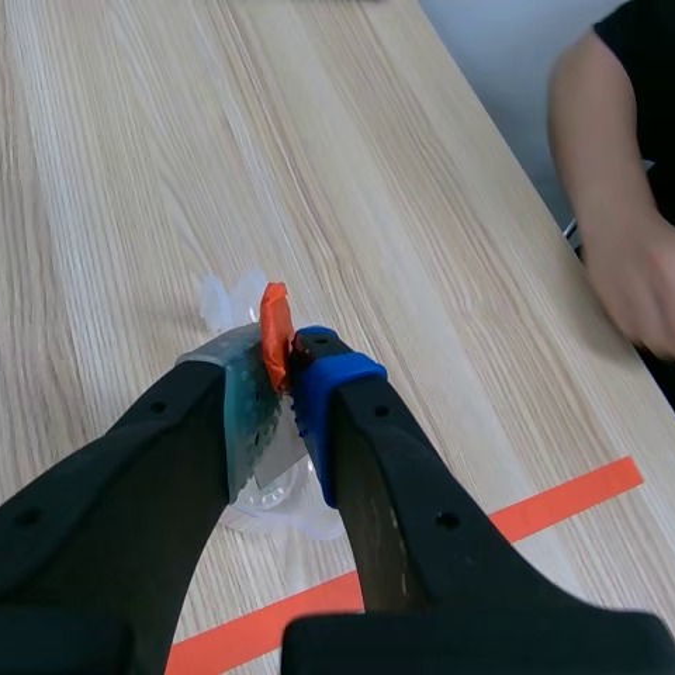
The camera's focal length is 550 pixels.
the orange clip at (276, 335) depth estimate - 12 cm
